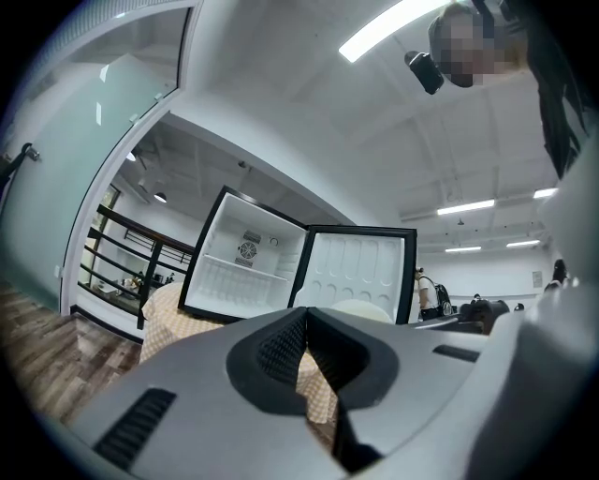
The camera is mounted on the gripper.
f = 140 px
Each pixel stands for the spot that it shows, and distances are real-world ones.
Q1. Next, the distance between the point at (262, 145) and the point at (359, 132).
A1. The Euclidean distance from the point at (262, 145) to the point at (359, 132) measures 189.4 cm.

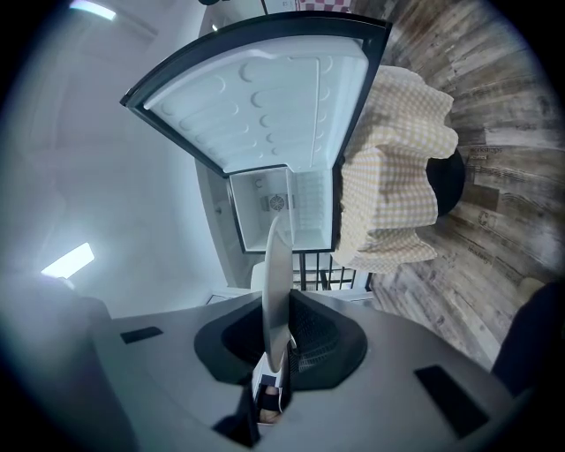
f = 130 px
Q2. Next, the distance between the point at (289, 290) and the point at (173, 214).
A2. The Euclidean distance from the point at (289, 290) to the point at (173, 214) measures 235.8 cm.

